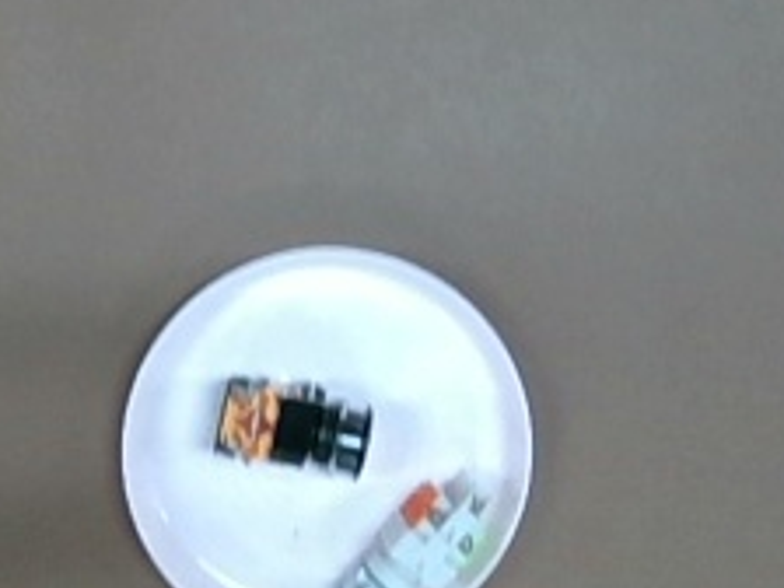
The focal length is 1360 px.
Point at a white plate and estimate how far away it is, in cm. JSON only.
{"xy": [260, 540], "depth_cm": 62.7}
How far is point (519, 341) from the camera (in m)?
0.62
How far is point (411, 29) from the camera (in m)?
0.61
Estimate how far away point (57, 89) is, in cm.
61.0
